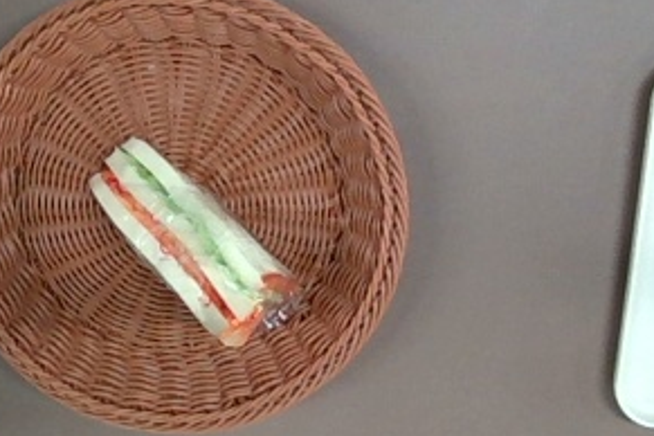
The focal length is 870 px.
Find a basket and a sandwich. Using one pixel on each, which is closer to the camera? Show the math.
Basket: pixel (16, 304), depth ≈ 58.6 cm
Sandwich: pixel (194, 246), depth ≈ 50.8 cm
Depths: 50.8 < 58.6
Closer to the camera: sandwich
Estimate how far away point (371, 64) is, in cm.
57.2
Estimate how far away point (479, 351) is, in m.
0.62
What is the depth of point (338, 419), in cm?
63.5
